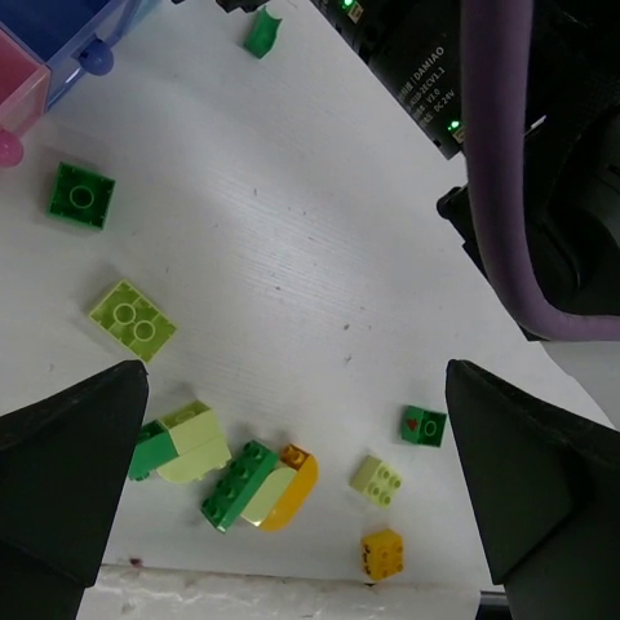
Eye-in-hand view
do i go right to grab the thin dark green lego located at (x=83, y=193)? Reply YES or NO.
NO.

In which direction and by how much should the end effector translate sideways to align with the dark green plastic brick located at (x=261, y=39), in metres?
Left by 0.029 metres.

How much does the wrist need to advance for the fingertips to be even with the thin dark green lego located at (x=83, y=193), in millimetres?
163 millimetres.

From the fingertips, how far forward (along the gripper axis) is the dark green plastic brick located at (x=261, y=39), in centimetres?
29.6 centimetres.

